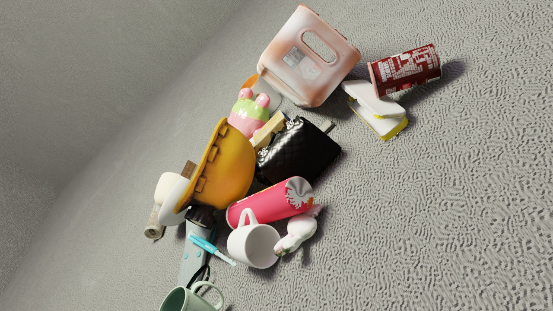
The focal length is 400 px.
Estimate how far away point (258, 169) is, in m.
0.925
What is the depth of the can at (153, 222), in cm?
125.1
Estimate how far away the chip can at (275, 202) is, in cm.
79.8
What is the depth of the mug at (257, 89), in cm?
120.1
